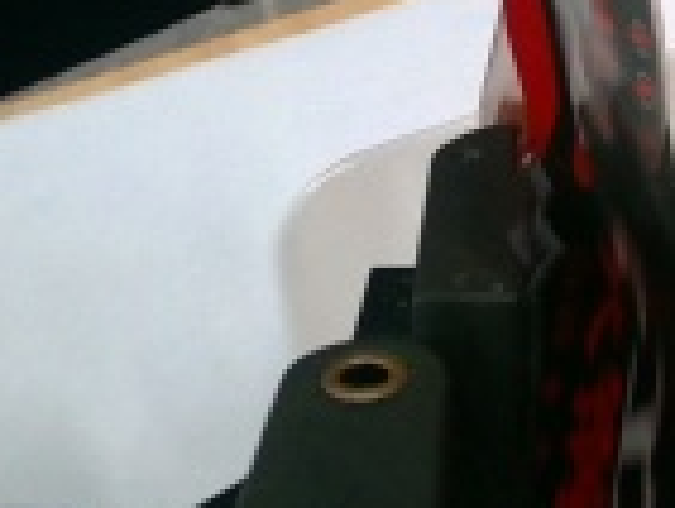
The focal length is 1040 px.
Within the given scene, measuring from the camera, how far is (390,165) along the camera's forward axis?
0.23 meters

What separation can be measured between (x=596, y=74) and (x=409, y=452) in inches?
1.38

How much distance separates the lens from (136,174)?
383 millimetres

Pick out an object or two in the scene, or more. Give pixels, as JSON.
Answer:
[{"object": "red sachet", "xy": [586, 174]}]

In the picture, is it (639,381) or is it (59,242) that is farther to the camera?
(59,242)

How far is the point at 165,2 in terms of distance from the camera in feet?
4.08

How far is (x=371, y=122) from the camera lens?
375mm

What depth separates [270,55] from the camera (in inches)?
16.22

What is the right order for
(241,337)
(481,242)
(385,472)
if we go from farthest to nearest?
(241,337), (481,242), (385,472)

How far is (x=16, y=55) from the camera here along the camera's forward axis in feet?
4.05

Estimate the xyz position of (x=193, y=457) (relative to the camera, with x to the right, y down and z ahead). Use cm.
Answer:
(-3.7, 5.5, 30.2)

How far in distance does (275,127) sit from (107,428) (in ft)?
0.41

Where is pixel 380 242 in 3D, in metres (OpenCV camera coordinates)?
(0.011, -0.003, 0.240)

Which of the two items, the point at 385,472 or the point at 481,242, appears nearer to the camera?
the point at 385,472

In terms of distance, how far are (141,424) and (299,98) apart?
0.448 ft

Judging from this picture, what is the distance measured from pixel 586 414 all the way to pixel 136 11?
1.22 metres

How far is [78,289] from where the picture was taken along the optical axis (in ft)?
1.16

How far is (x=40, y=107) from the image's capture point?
42.4cm
